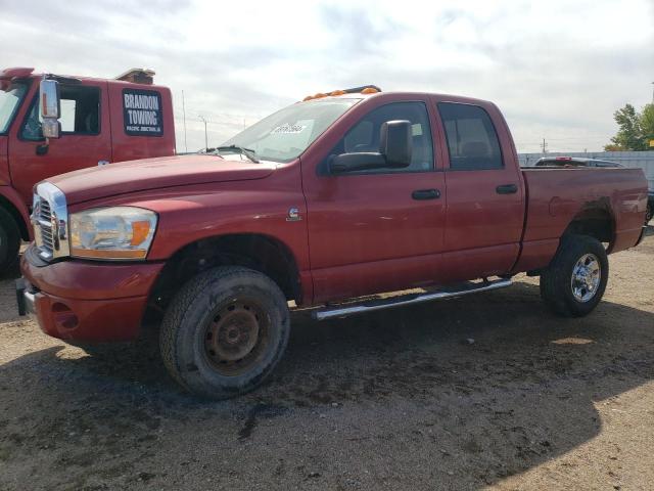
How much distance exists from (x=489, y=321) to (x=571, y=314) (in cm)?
82

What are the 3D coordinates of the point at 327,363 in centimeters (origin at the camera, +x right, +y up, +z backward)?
(0, -88, -397)

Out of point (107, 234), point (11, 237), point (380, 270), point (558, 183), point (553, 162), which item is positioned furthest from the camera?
point (553, 162)

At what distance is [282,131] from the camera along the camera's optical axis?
13.5ft

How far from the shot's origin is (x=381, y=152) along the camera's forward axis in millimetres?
3555

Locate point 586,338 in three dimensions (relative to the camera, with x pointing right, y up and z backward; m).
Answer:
(2.29, -0.82, -4.71)

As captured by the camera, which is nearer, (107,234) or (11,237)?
(107,234)

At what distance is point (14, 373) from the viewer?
144 inches

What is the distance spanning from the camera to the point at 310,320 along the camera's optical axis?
16.6 feet

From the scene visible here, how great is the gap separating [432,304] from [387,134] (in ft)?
8.95

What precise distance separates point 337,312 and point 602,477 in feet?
5.84

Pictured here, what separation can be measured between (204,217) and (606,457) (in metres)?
2.55

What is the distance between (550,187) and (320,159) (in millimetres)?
2361

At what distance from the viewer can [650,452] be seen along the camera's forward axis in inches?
113

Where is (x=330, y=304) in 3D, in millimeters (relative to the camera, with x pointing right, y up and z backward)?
(28, -457, -4156)

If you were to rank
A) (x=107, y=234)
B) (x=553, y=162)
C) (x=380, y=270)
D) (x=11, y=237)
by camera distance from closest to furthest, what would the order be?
(x=107, y=234) → (x=380, y=270) → (x=11, y=237) → (x=553, y=162)

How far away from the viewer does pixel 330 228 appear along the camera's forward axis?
3.58 meters

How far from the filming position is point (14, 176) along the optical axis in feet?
19.8

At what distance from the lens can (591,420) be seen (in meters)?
3.20

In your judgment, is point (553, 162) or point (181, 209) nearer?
point (181, 209)

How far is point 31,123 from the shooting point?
6086mm

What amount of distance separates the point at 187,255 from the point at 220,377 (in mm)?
777

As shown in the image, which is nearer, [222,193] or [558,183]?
[222,193]
